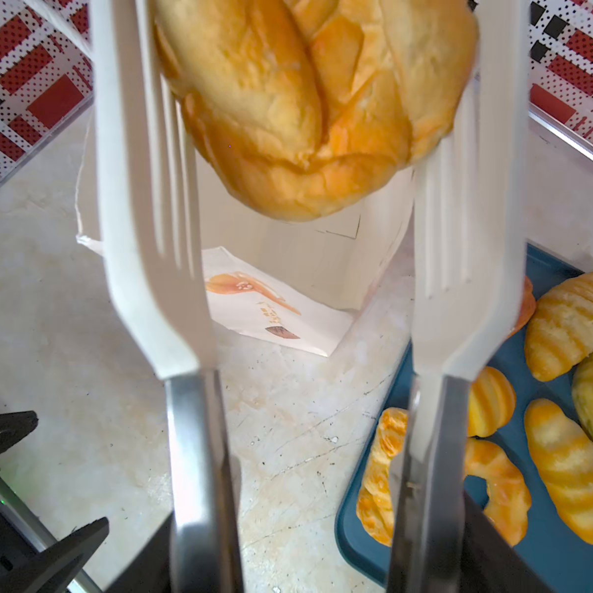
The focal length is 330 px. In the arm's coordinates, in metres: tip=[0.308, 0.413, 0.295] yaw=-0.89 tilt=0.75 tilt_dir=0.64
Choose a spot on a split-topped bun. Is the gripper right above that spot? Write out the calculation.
Split-topped bun: at (302, 103)
Spot straight below the gripper: (307, 414)
Error right in the image ≈ -0.005 m
Error up in the image ≈ 0.078 m
Image right, in the arm's axes = (cos(yaw), sin(yaw)) = (cos(-0.89), sin(-0.89)) = (0.629, -0.777)
Image up, in the arm's axes = (-sin(yaw), cos(yaw)) = (0.777, 0.629)
Move = error right × image right + error up × image up = -0.005 × (0.629, -0.777) + 0.078 × (0.777, 0.629) = (0.057, 0.053) m
New position = tip + move = (0.308, 0.413) + (0.057, 0.053) = (0.365, 0.466) m
Distance to move = √(0.057² + 0.053²) = 0.078 m
Lined up (within 0.02 m)? 0.078 ≥ 0.02, so no
